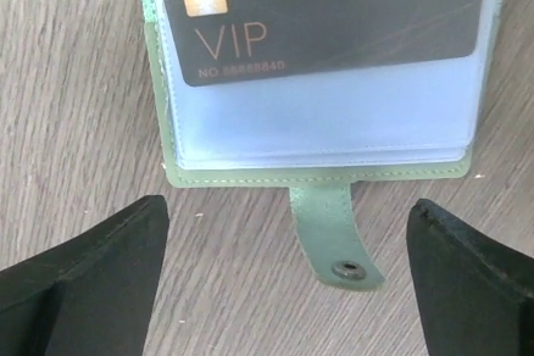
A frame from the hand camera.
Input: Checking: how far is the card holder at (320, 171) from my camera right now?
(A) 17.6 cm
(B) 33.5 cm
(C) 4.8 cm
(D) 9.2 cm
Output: (A)
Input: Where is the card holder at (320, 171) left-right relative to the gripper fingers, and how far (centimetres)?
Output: right 1.2 cm
